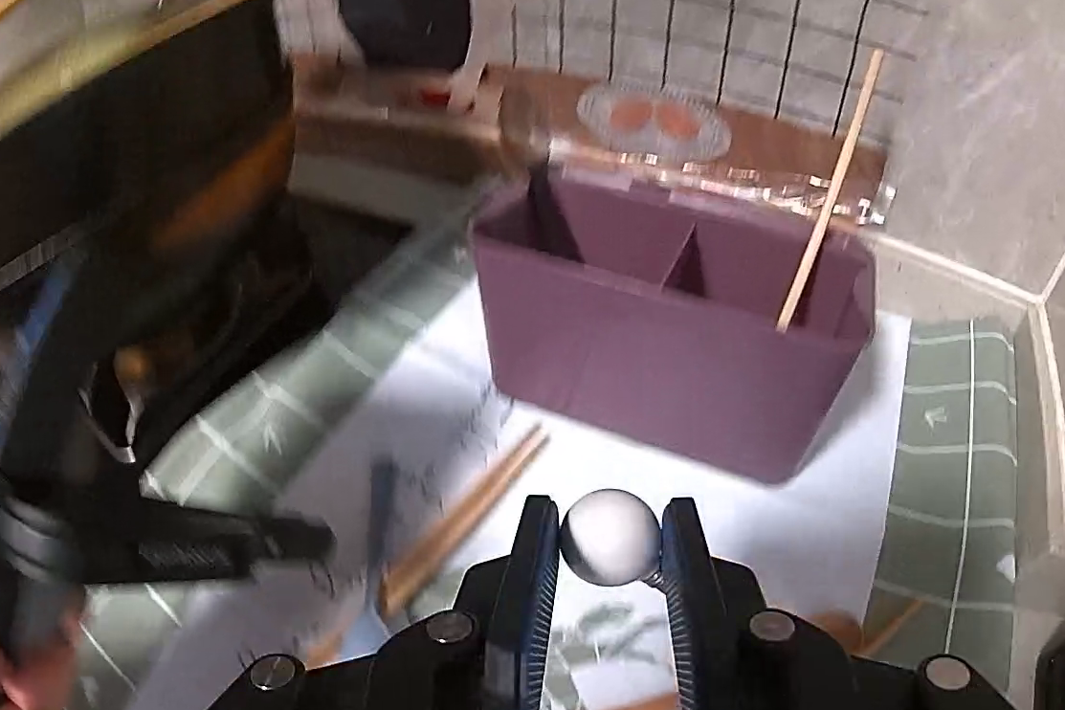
Q: Tell me how wide the purple divided box is.
A: That'd be about 0.178m.
Q: What's the z-distance of the wooden stick seen at (424, 560) from the camera?
A: 0.268m, roughly.
